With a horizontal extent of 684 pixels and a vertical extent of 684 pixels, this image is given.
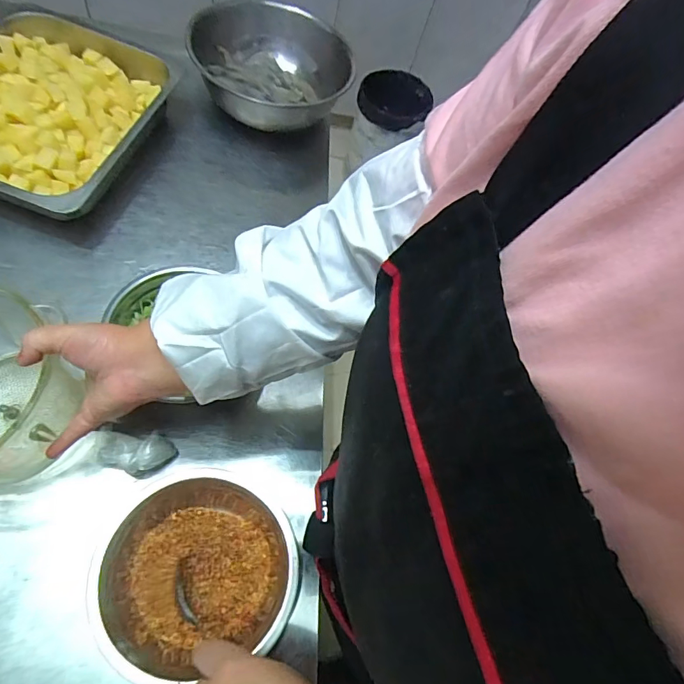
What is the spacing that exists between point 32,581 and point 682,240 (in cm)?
52.6

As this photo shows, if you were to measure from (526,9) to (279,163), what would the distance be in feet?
4.53

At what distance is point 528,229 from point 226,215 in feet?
1.77

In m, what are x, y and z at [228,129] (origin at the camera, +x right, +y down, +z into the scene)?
(-0.177, -0.328, 0.701)

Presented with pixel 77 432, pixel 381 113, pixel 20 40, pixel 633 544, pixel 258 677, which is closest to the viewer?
pixel 633 544

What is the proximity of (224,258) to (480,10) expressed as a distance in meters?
1.47

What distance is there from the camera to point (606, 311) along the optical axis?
0.494ft

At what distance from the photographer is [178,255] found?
1.919ft

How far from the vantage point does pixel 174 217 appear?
0.61m

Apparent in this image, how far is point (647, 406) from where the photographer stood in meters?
0.14

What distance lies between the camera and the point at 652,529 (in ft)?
0.42

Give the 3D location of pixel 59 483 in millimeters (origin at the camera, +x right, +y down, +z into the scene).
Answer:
(-285, 143, 436)

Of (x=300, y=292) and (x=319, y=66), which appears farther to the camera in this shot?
(x=319, y=66)

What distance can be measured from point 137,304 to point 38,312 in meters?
0.13

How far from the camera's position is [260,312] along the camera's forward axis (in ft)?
1.04

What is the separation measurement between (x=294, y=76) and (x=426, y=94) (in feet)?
3.09

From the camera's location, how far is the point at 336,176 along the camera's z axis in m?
1.76

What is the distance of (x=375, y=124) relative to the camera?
59.29 inches

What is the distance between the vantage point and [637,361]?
0.14 m

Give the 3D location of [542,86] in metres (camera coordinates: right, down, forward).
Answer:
(0.072, -0.092, 0.169)

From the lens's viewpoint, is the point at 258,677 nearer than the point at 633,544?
No

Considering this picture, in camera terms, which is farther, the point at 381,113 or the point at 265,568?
the point at 381,113

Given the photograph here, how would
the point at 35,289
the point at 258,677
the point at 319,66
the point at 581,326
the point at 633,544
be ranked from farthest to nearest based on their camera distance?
the point at 319,66, the point at 35,289, the point at 258,677, the point at 581,326, the point at 633,544
